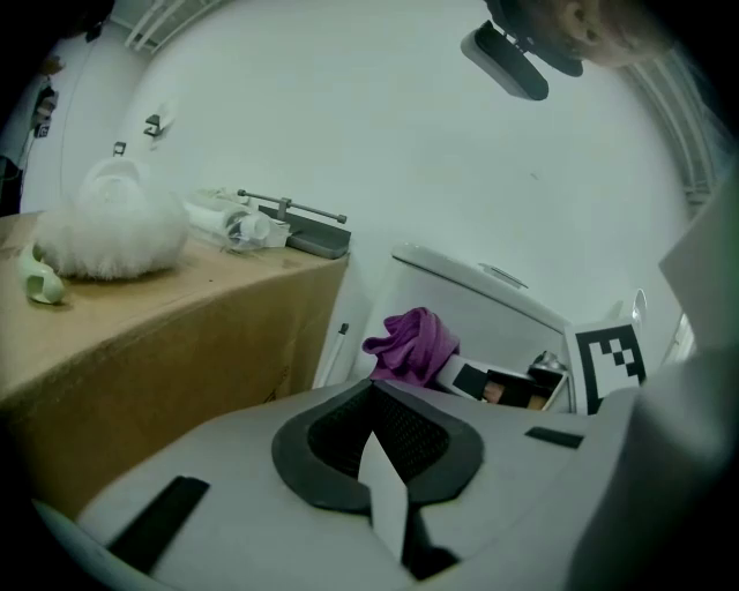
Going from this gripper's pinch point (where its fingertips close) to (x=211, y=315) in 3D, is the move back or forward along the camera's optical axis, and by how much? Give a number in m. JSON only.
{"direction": "back", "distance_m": 0.021}

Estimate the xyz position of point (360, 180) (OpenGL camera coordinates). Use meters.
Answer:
(-0.024, 0.279, -0.386)

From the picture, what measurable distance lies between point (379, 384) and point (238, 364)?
13.3cm

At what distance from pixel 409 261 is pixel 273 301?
161 mm

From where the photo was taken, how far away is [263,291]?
0.458ft

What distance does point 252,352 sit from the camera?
15.2 cm

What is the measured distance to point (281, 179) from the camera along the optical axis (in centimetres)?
40.5

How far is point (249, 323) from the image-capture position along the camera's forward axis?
0.441 ft

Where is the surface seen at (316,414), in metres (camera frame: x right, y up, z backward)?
(-0.023, -0.052, -0.064)

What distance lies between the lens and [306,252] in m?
0.348

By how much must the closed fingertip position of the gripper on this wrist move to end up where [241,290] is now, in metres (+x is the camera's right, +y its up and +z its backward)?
(-0.104, 0.056, -0.003)

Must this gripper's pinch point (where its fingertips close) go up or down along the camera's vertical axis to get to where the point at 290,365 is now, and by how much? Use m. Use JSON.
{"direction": "down", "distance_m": 0.073}

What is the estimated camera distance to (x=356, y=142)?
36.0cm

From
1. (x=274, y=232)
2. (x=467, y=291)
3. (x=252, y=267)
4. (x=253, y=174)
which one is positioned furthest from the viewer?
(x=253, y=174)

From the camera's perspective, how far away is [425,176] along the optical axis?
14.26 inches

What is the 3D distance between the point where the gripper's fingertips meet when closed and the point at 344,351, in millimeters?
418

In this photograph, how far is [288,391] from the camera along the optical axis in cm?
30.2

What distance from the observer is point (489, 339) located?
0.221m

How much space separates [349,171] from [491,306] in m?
0.427

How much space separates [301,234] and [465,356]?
0.421 m

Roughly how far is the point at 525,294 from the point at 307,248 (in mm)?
393

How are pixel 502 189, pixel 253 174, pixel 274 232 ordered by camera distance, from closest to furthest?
pixel 274 232 → pixel 502 189 → pixel 253 174

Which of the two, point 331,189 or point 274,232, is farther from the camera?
point 331,189

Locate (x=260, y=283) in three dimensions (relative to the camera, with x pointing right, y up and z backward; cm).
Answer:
(-9.3, 0.9, -13.3)

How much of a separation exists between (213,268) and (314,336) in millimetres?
288

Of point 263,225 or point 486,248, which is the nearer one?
point 263,225
